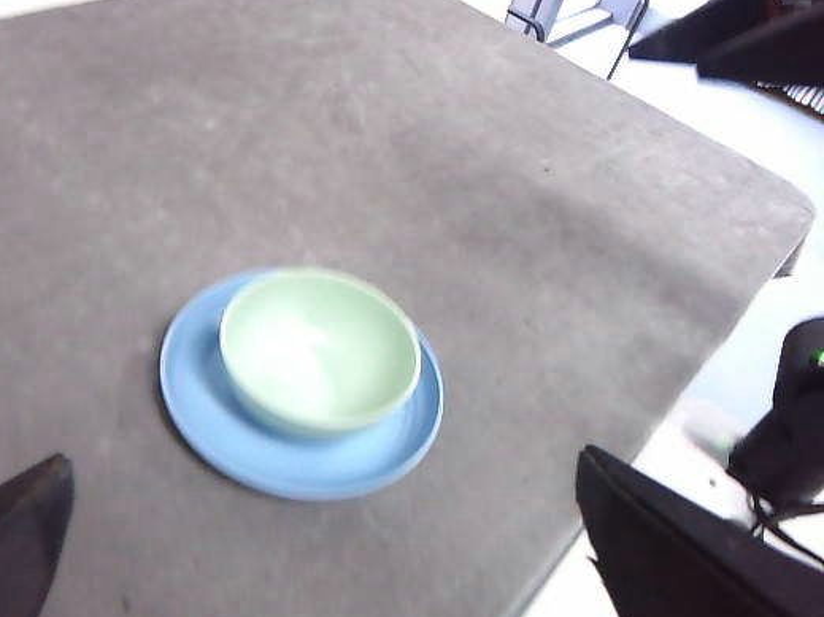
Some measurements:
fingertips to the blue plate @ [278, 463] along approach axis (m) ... 0.297
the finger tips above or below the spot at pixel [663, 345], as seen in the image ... below
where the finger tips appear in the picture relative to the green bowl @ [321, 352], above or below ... below
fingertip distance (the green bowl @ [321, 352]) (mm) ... 425
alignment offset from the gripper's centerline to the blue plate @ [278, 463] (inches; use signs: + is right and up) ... [-1.3, -7.7]
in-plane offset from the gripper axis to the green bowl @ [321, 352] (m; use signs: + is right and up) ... [-0.006, -0.160]
